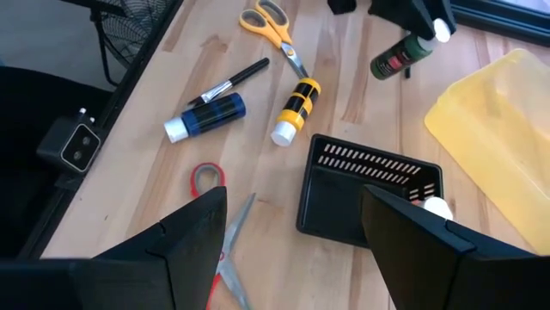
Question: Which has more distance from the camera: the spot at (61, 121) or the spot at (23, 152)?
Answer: The spot at (23, 152)

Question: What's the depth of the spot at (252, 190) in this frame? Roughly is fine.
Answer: 334mm

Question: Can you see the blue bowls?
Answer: Nope

